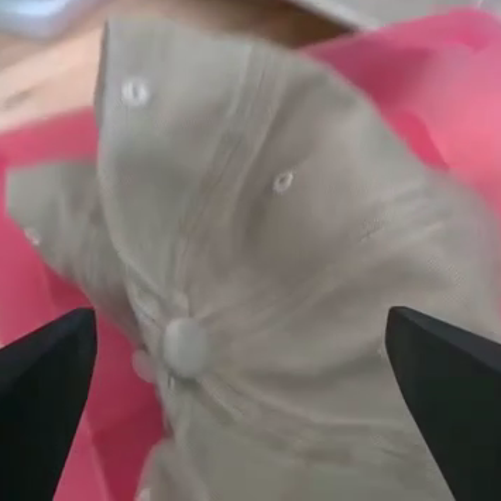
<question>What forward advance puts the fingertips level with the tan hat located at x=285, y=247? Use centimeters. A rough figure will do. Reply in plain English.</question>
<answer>Along the tool axis, the tan hat located at x=285, y=247 sits beyond the tool tip by 5 centimeters.</answer>
